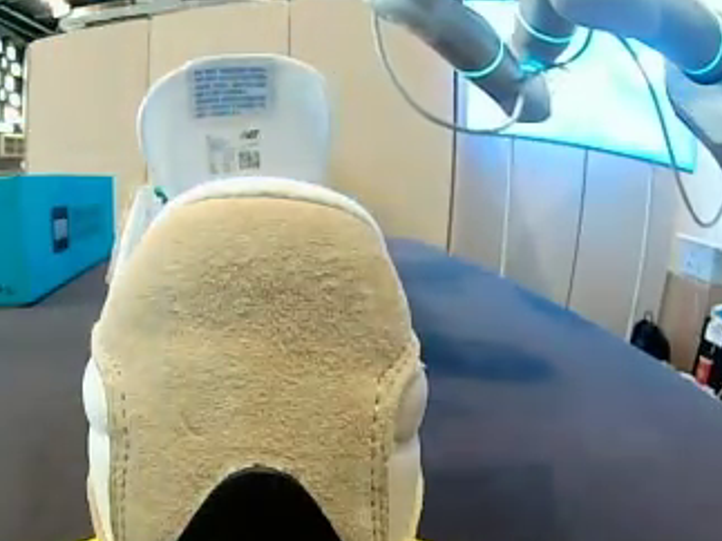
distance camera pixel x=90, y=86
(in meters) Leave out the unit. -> 2.22
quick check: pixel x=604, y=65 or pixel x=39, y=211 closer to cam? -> pixel x=39, y=211
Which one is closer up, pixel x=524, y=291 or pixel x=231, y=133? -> pixel x=231, y=133
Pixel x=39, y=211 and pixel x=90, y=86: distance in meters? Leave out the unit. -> 2.35
